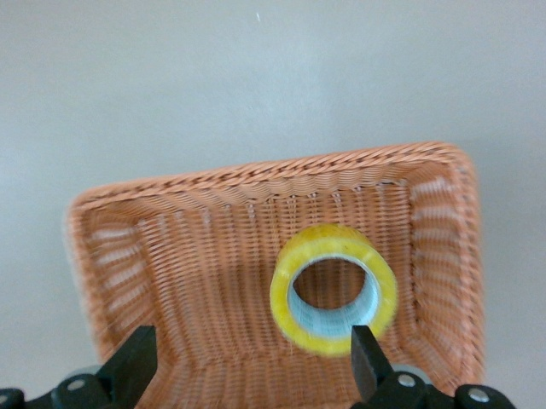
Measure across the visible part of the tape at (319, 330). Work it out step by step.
True size ≈ 10.8 cm
Edges: (277, 325), (380, 256)
Apparent size = √((380 - 277)² + (325 - 256)²) = 124 px
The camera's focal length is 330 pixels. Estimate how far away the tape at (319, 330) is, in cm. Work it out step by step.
Distance from the camera = focal length × true size / apparent size = 330 × 10.8 / 124 = 28.7 cm
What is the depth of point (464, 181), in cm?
26.3
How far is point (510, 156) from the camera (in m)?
0.321
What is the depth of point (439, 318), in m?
0.321
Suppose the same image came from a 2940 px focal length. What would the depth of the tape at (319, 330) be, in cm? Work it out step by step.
Distance from the camera = focal length × true size / apparent size = 2940 × 10.8 / 124 = 256.1 cm
